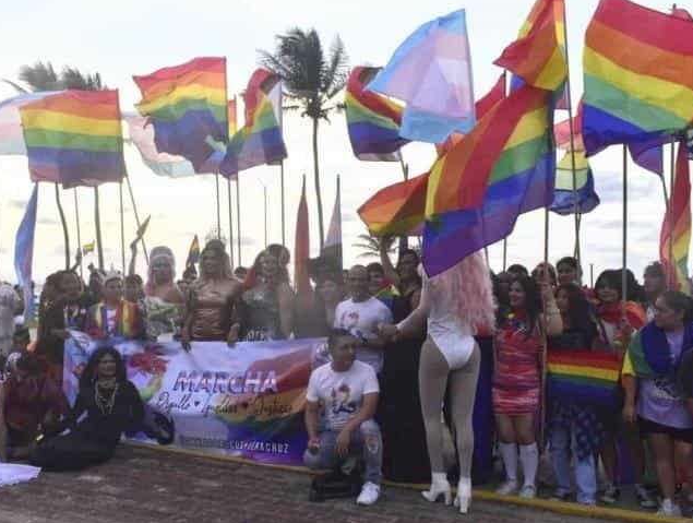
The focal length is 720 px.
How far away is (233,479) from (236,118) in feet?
24.0

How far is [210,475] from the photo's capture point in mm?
5668

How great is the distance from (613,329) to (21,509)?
14.7 feet

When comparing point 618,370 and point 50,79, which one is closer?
point 618,370

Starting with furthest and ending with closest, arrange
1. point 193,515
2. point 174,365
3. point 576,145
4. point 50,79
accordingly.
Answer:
point 50,79 → point 576,145 → point 174,365 → point 193,515

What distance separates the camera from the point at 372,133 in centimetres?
856

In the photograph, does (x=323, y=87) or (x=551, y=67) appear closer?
(x=551, y=67)

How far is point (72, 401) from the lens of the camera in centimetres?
701

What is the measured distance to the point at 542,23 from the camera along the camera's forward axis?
198 inches

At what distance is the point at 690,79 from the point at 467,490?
135 inches

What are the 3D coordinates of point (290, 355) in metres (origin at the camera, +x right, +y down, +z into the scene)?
(-0.47, 0.80, 6.05)

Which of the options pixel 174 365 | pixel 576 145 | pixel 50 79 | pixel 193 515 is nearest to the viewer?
pixel 193 515

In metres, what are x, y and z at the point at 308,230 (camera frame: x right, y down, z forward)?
(-0.36, -0.29, 6.77)

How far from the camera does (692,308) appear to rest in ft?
16.2

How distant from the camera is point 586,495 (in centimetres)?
487

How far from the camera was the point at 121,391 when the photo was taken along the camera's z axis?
634cm

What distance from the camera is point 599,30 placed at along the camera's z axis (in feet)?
18.1

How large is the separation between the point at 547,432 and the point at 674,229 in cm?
253

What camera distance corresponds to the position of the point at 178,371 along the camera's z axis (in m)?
6.62

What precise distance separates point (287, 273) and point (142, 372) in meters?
1.78

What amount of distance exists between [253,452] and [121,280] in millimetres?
2280

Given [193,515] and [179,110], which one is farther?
[179,110]

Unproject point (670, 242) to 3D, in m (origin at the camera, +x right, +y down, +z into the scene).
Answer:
(2.83, -0.16, 6.27)
